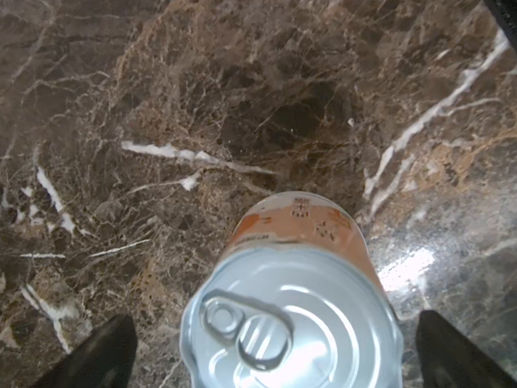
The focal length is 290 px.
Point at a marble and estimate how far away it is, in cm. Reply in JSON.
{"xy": [82, 42], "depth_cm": 15.4}
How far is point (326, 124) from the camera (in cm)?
14.5
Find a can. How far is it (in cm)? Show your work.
Position in the image: (291, 339)
Opposite edges: (186, 308), (391, 308)
Apparent size = 391 - 186 = 205 px
True size ~ 6.6 cm
Distance from the camera = focal length * true size / apparent size = 290 * 6.6 / 205 = 9.3 cm
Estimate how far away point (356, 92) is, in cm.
14.1
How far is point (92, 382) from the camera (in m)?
0.074
